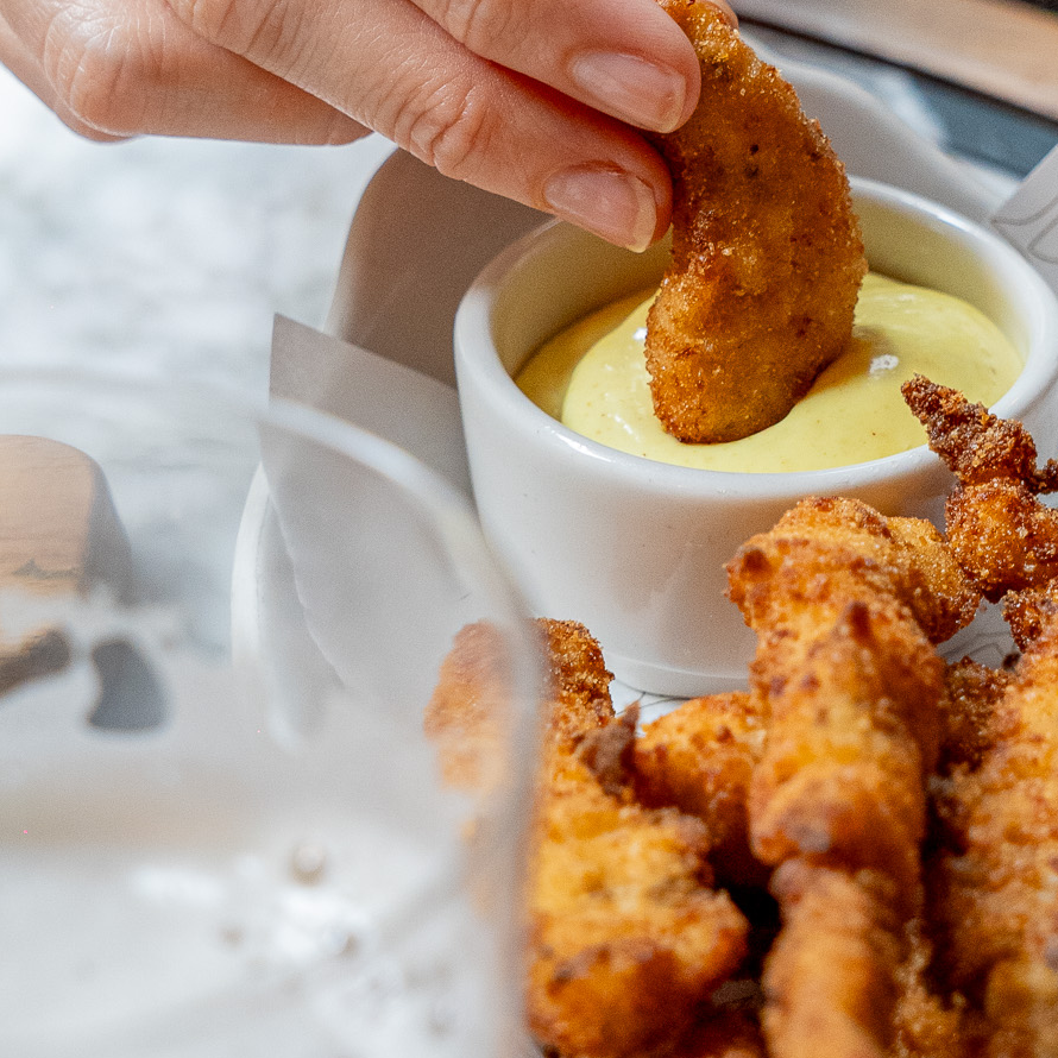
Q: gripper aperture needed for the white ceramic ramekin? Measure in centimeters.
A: ~7.3 cm
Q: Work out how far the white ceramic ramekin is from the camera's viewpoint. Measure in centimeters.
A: ~35.0 cm
